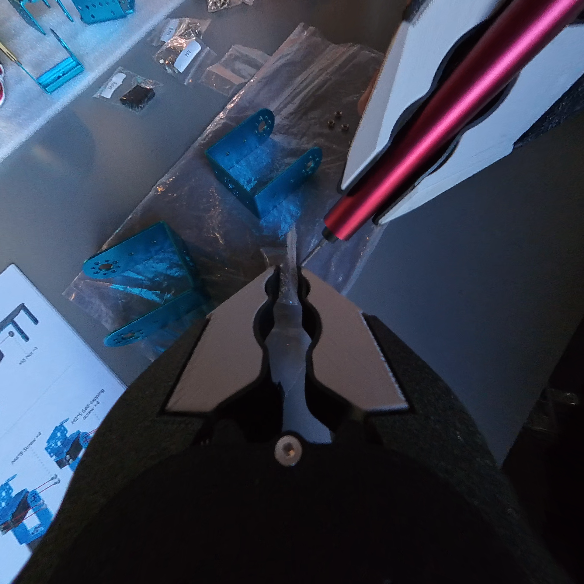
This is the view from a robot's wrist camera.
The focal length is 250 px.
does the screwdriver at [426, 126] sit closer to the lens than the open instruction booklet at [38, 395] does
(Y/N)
Y
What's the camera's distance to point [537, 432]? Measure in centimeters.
14.6
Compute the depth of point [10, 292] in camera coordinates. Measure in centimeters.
18.2
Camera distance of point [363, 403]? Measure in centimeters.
6.5
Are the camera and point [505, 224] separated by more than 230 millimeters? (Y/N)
N
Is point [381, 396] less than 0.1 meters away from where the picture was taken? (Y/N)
Y
